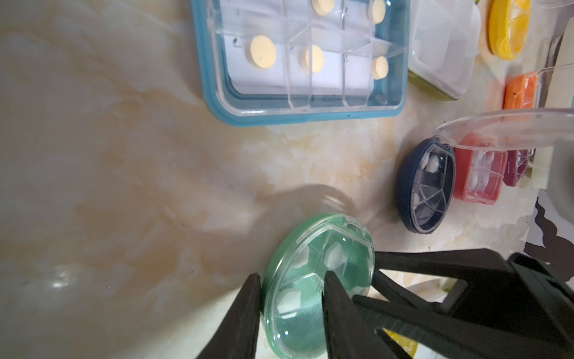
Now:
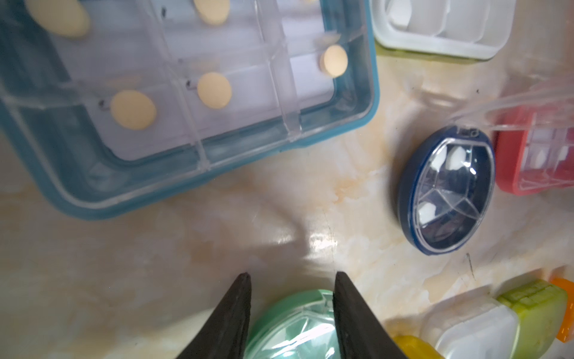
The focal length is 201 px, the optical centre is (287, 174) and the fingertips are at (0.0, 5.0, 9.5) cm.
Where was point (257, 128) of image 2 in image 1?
[328, 98]
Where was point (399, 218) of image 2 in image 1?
[398, 199]
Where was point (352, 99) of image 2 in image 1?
[385, 97]
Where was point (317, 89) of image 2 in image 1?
[364, 85]
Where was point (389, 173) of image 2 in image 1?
[392, 164]
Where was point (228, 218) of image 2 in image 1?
[289, 167]
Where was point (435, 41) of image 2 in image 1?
[433, 74]
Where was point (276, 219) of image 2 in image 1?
[320, 179]
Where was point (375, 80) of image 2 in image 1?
[405, 86]
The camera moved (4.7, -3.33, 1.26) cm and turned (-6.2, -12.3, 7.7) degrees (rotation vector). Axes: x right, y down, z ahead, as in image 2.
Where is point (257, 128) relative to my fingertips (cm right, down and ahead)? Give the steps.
Same point in image 1: (328, 98)
Lens distortion: small
Without the rotation = (328, 98) rotated by (6.2, 12.3, -7.7) degrees = (365, 57)
Shift in x = 365 - 257 = 108 px
Pixels from centre = 365 - 287 = 78 px
Depth = (focal length * move right - pixels from centre * move ahead) / shift = (201 * 4.7 - 78 * 1.26) / 108 = (944.7 - 98.28) / 108 = 846.42 / 108 = 7.8 cm
Right of the camera = (x - centre x) * depth / focal length = (257 - 287) * 7.8 / 201 = -1.2 cm
Down from the camera = (y - centre y) * depth / focal length = (128 - 174) * 7.8 / 201 = -1.8 cm
From the fingertips = (right, down, depth) - fingertips = (-1.2, -1.8, 7.8) - (0.0, 5.0, 9.5) = (-1.2, -6.8, -1.7) cm
Between the fingers? no
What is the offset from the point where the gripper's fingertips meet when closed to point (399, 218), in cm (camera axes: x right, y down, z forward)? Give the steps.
Same point in image 1: (398, 199)
Lens distortion: small
Without the rotation = (398, 199) rotated by (6.2, 12.3, -7.7) degrees = (464, 159)
Shift in x = 464 - 399 = 65 px
Pixels from centre = 464 - 287 = 177 px
Depth = (focal length * move right - pixels from centre * move ahead) / shift = (201 * 4.7 - 177 * 1.26) / 65 = (944.7 - 223.02) / 65 = 721.68 / 65 = 11.1 cm
Right of the camera = (x - centre x) * depth / focal length = (399 - 287) * 11.1 / 201 = 6.2 cm
Down from the camera = (y - centre y) * depth / focal length = (218 - 174) * 11.1 / 201 = 2.4 cm
From the fingertips = (right, down, depth) - fingertips = (6.2, 2.4, 11.1) - (0.0, 5.0, 9.5) = (6.2, -2.6, 1.6) cm
Between the fingers? no
